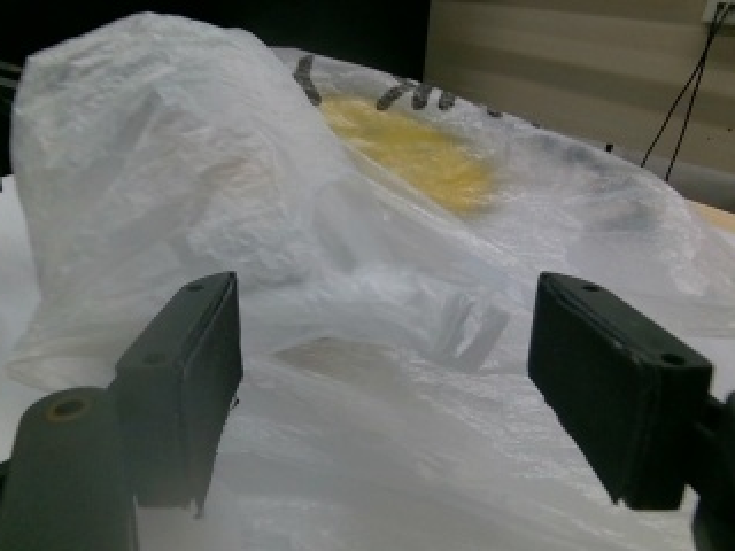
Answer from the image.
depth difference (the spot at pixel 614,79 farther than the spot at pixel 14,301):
111.9 centimeters.
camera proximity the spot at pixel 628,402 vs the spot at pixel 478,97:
The spot at pixel 628,402.
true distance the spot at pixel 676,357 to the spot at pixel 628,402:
0.9 centimeters.
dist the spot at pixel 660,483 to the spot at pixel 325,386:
21.1 centimeters.
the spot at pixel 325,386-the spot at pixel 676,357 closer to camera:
The spot at pixel 676,357.
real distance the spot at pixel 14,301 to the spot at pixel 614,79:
159.5 centimeters.
